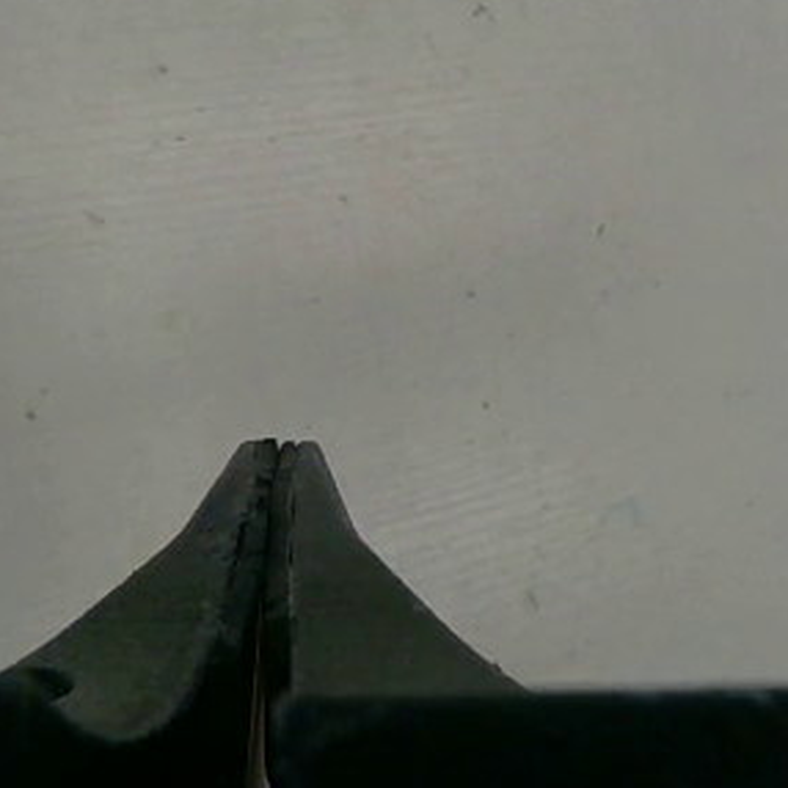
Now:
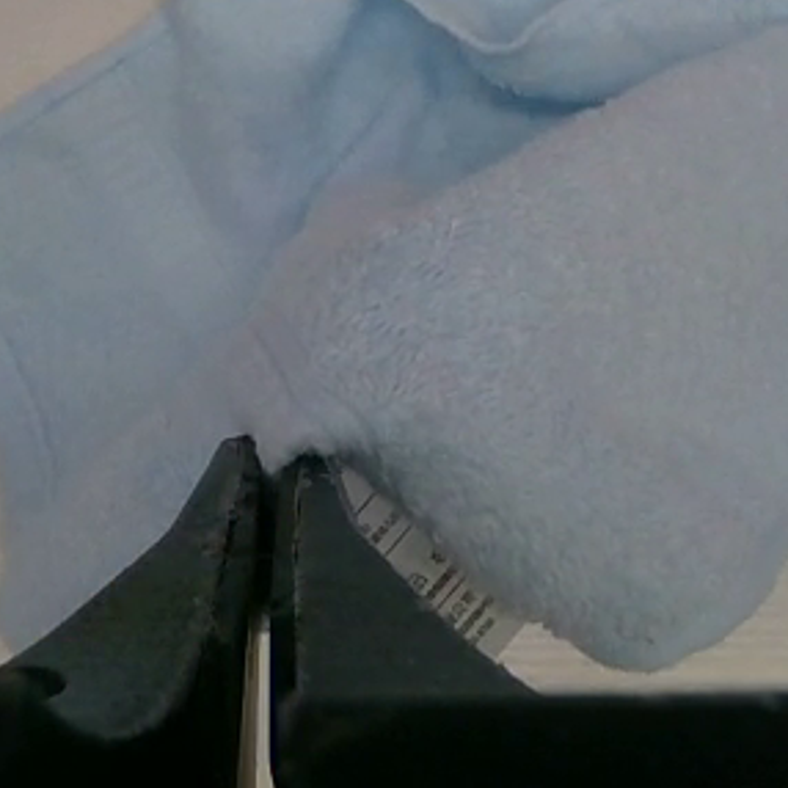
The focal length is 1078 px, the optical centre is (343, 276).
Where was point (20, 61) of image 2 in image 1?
out of view
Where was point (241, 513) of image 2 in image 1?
on the gripper
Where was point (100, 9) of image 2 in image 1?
out of view
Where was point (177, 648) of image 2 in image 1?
on the gripper
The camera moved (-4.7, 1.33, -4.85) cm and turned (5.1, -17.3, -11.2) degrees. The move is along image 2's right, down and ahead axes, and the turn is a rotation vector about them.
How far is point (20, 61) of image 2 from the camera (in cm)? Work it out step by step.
Same point in image 1: out of view, so can't triangulate
Depth by eye ≈ 31.5 cm
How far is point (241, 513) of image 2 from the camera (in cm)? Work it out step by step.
Same point in image 1: it moves with the camera, so can't triangulate
Depth by eye ≈ 11.4 cm
